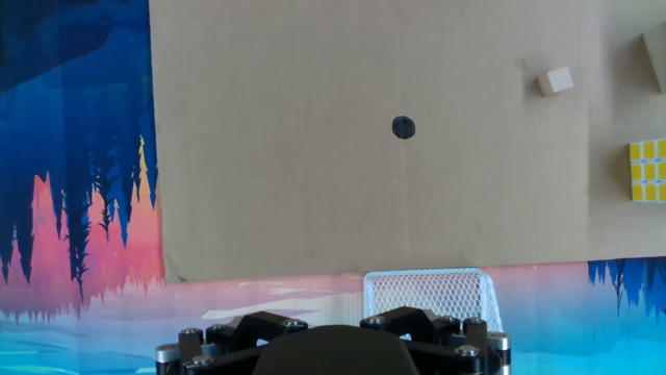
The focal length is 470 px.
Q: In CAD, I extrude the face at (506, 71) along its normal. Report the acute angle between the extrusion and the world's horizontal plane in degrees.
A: 89
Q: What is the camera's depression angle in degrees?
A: 89
